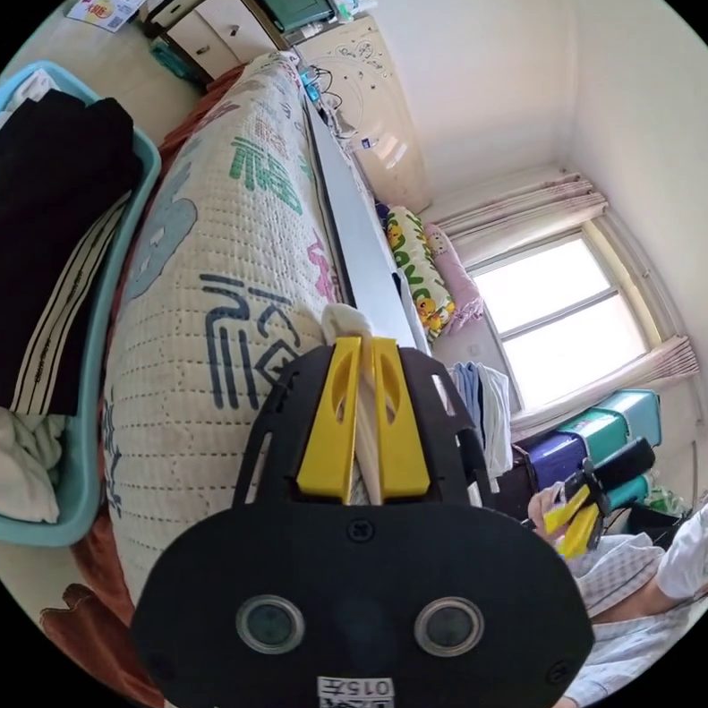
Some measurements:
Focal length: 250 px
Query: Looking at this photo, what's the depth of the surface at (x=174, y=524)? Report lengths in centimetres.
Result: That's 7.4 centimetres.
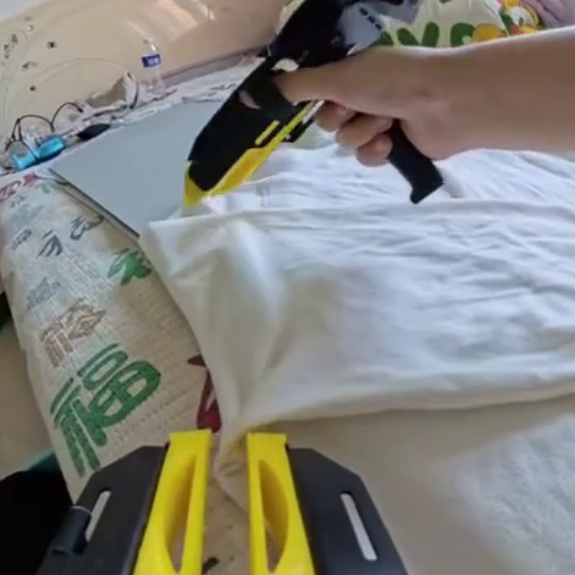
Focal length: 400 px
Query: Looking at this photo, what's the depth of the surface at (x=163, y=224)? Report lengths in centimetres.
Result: That's 40.0 centimetres.
